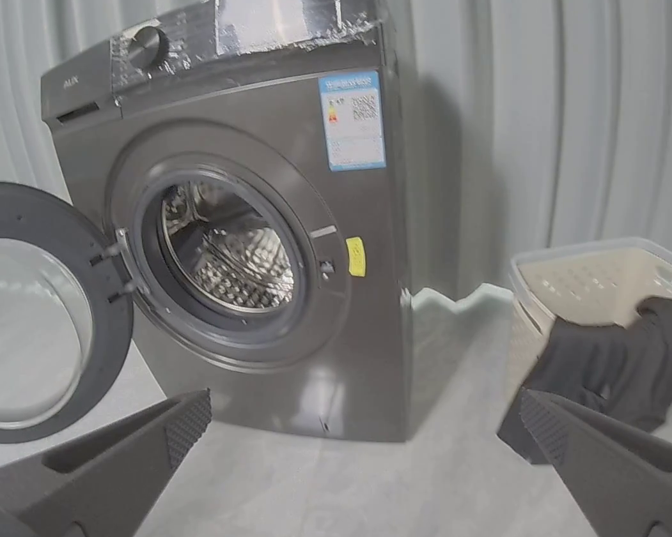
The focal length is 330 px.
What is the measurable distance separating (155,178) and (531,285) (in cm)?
74.2

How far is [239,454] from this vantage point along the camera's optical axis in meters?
0.718

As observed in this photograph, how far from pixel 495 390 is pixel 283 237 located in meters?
0.654

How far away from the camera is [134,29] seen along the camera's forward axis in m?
0.351

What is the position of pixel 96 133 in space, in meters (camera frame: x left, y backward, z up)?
(0.388, -0.443, 0.204)

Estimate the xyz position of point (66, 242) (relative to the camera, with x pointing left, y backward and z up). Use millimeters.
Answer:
(445, -464, 31)

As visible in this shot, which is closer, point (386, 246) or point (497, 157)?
point (386, 246)

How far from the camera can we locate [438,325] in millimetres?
1012

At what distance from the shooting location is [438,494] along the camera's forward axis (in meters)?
0.575

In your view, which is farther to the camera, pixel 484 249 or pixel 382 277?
pixel 484 249

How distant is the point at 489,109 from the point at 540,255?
0.459 metres

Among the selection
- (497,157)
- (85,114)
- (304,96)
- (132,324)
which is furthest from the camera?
(497,157)

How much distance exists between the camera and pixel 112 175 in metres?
0.483

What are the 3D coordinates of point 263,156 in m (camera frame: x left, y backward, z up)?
(0.095, -0.410, 0.142)

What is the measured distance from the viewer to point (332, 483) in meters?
0.638

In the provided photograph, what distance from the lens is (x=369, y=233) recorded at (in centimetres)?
42.9

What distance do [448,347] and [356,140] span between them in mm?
732

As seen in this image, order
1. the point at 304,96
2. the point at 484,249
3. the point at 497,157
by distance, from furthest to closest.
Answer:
1. the point at 484,249
2. the point at 497,157
3. the point at 304,96

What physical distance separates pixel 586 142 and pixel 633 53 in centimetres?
31.4

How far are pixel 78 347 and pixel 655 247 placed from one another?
116.3cm

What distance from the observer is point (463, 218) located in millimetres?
910

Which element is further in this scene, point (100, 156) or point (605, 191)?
point (605, 191)

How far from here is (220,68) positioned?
0.351m
